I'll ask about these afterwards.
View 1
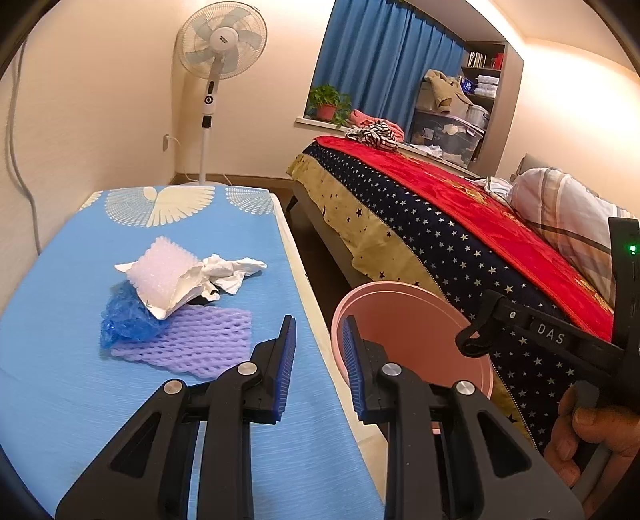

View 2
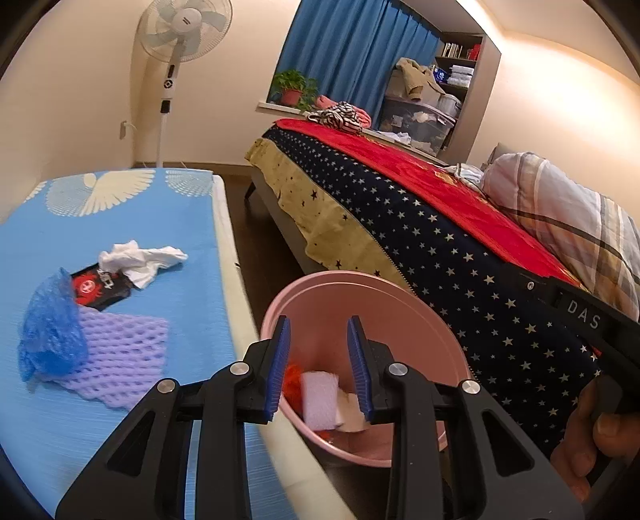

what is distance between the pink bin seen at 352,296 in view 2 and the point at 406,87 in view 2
90.6in.
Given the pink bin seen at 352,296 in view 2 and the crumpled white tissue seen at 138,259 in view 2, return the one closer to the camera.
The crumpled white tissue.
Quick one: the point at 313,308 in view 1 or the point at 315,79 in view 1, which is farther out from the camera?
The point at 315,79 in view 1.
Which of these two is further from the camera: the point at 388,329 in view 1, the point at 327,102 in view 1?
The point at 327,102 in view 1.
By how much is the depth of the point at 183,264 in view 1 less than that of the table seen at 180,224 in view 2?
2.3in.
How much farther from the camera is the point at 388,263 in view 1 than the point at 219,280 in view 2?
11.3in.
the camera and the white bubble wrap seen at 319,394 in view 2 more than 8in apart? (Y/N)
Y.
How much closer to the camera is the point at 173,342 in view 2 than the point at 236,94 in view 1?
38.4in.
